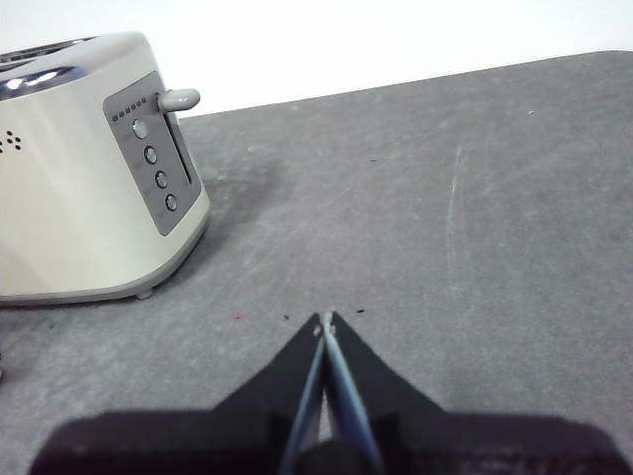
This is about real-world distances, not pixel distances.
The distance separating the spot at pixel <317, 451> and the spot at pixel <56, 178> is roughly 28 cm.
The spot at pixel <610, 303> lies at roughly 27 cm from the camera.
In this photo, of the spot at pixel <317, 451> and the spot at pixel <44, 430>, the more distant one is the spot at pixel <44, 430>.
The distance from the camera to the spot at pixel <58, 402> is 30 cm.
